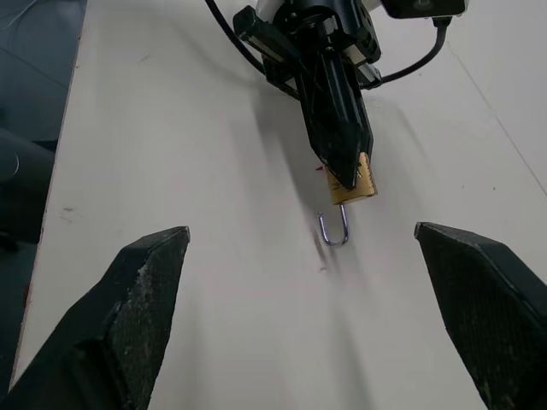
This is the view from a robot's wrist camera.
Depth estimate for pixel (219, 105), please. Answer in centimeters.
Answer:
Maybe 24 cm.
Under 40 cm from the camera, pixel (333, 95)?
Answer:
yes
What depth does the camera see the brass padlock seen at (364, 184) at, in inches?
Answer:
7 in from the camera.
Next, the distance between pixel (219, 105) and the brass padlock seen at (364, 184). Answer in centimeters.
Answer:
About 12 cm apart.
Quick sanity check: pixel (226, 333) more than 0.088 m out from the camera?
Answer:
yes
